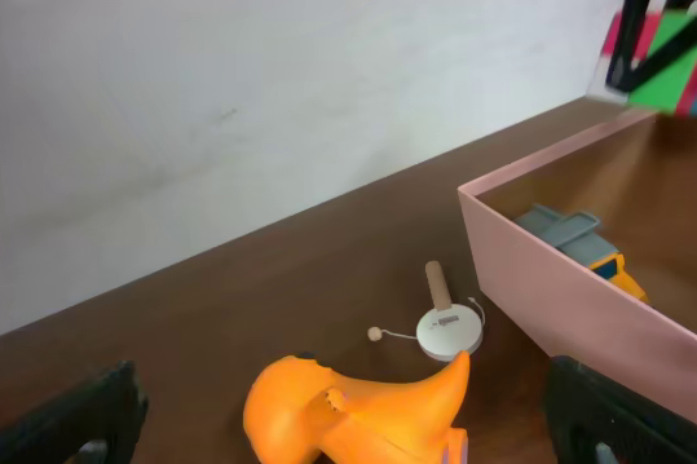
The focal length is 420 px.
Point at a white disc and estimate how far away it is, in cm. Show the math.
Position in the image: (450, 327)
Edge pixels: (419, 342), (481, 321)
Size in the image = √((481 - 419)² + (342 - 321)²) = 65 px
True size ≈ 5.0 cm
Depth = focal length × true size / size in the image = 420 × 5.0 / 65 = 32.3 cm
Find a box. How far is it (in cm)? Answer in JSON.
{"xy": [657, 172], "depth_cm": 34.5}
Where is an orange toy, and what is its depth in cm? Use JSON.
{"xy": [317, 411], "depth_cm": 23.4}
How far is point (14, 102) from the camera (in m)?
0.508
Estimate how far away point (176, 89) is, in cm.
53.5
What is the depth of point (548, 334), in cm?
27.2
